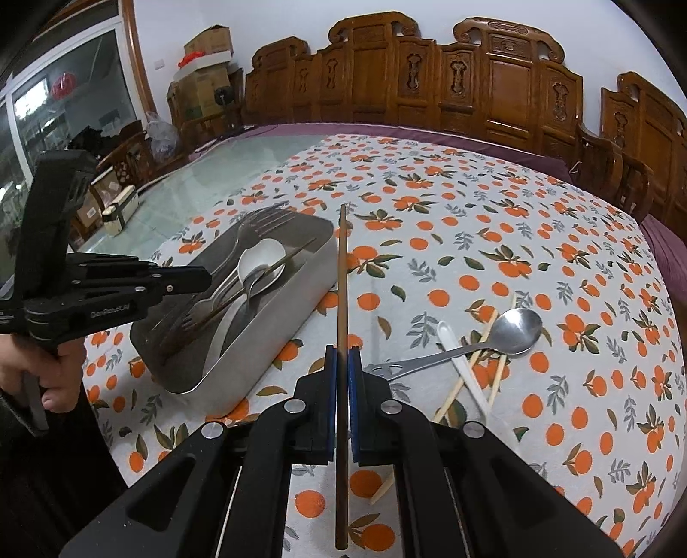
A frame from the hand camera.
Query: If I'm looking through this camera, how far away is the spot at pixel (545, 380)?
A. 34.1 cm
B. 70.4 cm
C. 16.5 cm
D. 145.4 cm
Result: C
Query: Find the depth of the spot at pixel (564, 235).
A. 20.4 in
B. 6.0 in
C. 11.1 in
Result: C
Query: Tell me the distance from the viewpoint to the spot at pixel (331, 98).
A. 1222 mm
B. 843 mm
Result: A
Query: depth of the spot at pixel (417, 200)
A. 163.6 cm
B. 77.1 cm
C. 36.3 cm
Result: C
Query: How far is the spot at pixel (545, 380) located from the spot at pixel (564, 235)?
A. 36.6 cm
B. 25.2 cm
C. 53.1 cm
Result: B
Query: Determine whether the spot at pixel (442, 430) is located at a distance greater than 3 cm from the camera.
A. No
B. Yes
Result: B
